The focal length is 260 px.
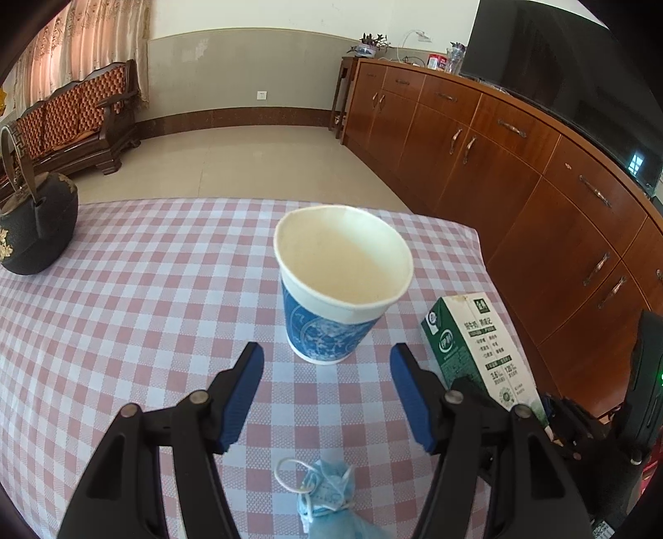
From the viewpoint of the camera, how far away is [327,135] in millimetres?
1954

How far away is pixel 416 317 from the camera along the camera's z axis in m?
0.204

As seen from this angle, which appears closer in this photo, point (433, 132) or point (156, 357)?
point (156, 357)

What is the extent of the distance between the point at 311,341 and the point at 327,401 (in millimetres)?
45

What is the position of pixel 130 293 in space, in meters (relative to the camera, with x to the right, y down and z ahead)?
(-0.169, 0.009, 0.175)

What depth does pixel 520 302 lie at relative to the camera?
27.84 inches

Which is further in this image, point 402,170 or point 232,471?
point 402,170

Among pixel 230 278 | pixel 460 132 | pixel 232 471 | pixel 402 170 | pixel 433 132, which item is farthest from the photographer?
pixel 402 170

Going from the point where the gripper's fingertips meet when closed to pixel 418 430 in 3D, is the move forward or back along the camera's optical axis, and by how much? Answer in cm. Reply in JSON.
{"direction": "back", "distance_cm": 5.9}

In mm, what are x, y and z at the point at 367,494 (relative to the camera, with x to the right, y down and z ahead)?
(26, 126, 110)

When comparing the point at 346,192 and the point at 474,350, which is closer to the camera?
the point at 474,350

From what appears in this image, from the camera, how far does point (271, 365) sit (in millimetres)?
160

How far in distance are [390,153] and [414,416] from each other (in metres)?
1.501

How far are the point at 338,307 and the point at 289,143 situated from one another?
193.5cm

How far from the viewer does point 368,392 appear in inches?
6.15

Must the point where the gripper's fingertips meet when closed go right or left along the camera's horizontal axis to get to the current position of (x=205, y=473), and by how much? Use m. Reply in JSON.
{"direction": "left", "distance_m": 0.028}

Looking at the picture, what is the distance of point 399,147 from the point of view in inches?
47.68

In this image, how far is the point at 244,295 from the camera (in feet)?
0.637

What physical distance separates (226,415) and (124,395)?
125 mm

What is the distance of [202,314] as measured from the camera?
17.6cm

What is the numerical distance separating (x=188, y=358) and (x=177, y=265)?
3.72 inches

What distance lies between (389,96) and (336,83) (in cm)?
100.7

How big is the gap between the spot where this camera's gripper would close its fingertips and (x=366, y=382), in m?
0.053

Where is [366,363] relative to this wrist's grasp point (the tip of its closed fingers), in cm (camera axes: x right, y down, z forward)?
(3.0, 2.2, 4.0)

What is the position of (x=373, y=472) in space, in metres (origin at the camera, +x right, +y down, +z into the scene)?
(0.030, 0.115, 0.120)

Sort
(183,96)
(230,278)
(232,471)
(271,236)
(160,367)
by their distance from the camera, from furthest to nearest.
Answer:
(183,96) > (271,236) > (230,278) > (160,367) > (232,471)

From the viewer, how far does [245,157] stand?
1445 mm
